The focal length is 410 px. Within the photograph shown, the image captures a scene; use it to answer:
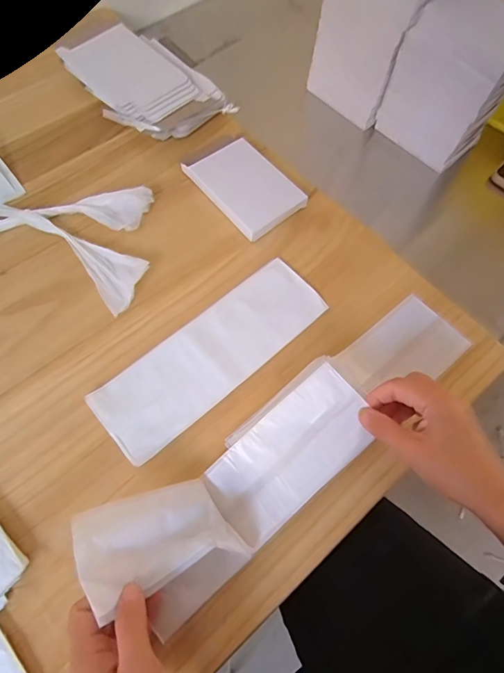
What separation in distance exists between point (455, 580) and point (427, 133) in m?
0.546

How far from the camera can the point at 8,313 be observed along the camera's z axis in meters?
0.440

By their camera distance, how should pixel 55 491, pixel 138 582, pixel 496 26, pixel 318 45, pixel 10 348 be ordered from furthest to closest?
pixel 318 45 > pixel 496 26 > pixel 10 348 > pixel 55 491 > pixel 138 582

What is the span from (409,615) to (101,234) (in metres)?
0.490

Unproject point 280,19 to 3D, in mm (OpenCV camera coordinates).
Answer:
(55, -620, 798)

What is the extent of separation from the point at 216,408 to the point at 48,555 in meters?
0.186

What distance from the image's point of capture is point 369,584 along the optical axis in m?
0.378

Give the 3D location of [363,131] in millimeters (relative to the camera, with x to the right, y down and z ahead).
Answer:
(174, -319, 636)

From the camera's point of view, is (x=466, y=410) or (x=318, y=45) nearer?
(x=466, y=410)

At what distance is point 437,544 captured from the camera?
38.6cm

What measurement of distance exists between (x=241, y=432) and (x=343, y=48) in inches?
21.69

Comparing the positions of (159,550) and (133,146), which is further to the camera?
(133,146)

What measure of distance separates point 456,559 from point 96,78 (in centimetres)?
69.9

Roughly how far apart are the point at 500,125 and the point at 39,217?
65.4 centimetres

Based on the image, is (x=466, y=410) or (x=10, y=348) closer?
(x=466, y=410)

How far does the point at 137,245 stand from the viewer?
1.538 ft

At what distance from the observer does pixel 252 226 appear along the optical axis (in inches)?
18.36

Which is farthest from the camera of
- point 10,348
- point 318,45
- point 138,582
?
point 318,45

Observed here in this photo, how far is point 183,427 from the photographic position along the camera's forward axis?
0.387 meters

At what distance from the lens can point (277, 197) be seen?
481 millimetres

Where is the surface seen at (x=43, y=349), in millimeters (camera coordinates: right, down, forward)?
(-217, 13, 425)

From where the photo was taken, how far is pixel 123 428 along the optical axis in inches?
14.99

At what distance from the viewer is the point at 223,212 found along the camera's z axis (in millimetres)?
493
